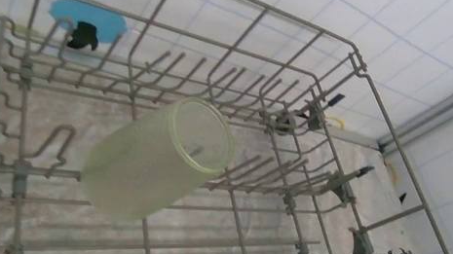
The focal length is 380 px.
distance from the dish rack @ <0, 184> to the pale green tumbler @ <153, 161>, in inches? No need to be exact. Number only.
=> 6
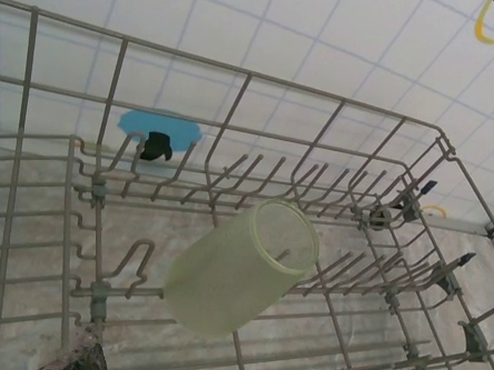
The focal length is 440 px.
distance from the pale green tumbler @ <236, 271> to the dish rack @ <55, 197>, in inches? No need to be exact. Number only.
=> 9
